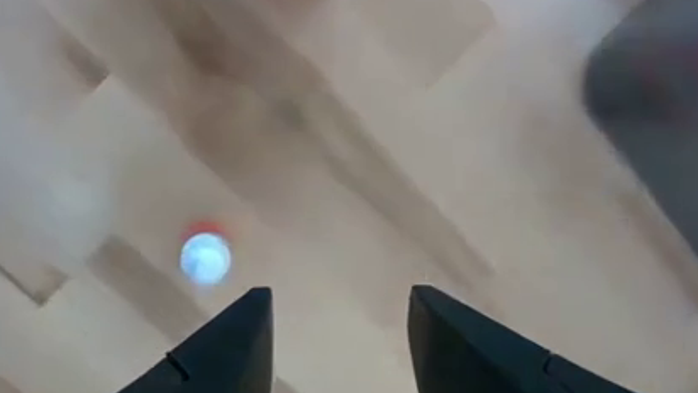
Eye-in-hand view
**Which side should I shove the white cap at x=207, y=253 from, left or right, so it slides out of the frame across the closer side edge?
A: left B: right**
B

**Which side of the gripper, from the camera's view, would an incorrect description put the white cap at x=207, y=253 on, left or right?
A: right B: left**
A

